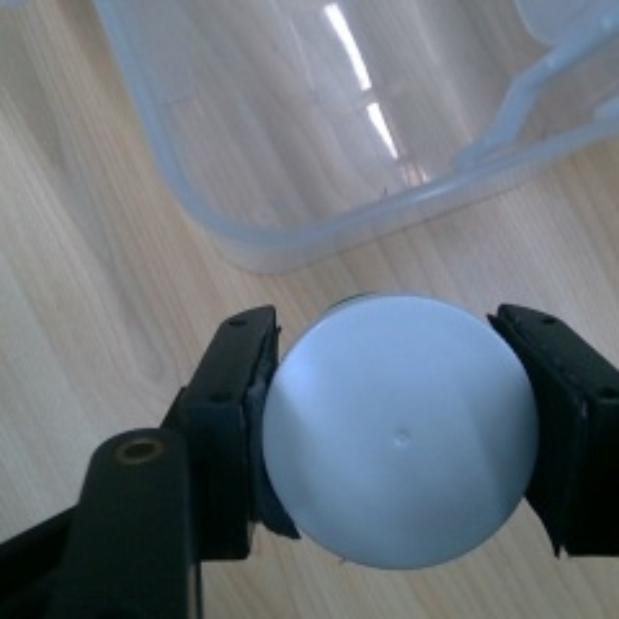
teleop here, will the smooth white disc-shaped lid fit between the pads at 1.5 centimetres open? nope
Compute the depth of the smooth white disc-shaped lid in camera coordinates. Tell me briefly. Looks like 7.3 centimetres.
